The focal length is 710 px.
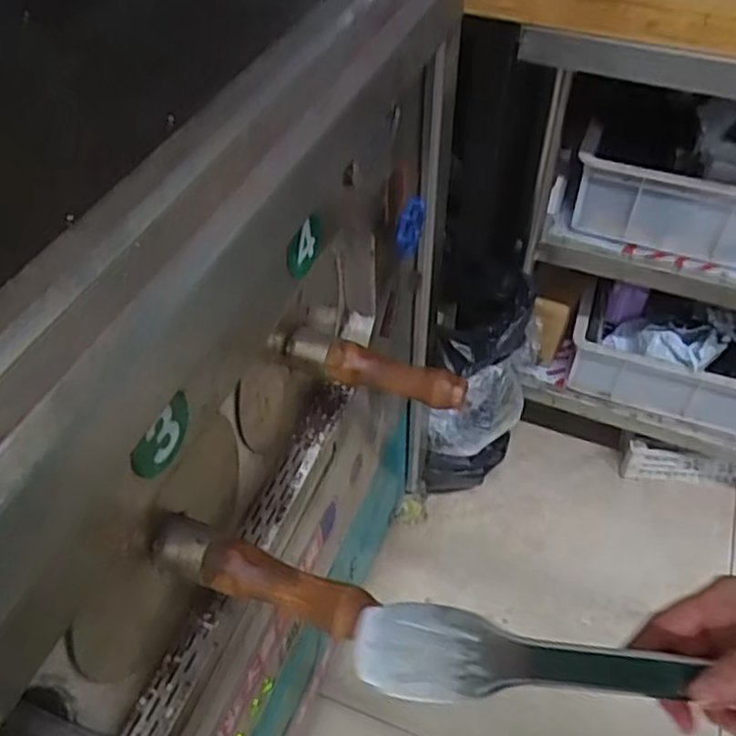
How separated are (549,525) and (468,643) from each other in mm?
964

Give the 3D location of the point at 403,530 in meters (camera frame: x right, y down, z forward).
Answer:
(0.063, 0.284, 1.242)

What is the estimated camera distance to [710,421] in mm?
1158

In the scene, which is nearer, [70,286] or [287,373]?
[70,286]

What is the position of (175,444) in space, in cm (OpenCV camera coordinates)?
(-10.5, 4.2, 38.8)

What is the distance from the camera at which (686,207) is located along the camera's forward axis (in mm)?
949

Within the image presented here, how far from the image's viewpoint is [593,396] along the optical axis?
1212mm

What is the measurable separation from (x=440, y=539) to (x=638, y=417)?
15.57 inches

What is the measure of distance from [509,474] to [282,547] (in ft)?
2.49

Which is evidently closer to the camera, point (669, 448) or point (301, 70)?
point (301, 70)

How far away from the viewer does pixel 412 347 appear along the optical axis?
2.976 feet

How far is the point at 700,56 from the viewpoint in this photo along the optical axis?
2.439 ft

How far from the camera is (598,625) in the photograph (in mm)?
1027

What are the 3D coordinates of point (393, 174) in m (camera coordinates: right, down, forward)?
(0.023, -0.178, 0.654)

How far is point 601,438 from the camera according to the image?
1.34 meters

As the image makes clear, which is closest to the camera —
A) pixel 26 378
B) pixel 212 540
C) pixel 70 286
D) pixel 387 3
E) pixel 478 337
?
pixel 26 378

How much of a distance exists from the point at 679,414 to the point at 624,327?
0.17 m

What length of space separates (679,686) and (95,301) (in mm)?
333

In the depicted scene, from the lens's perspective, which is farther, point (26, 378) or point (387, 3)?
point (387, 3)

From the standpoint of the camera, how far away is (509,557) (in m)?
1.20

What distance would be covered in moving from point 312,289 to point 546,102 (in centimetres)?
44.0

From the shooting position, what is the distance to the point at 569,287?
1.13 metres

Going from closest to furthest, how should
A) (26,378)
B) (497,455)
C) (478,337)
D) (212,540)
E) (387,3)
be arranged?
(26,378), (212,540), (387,3), (478,337), (497,455)
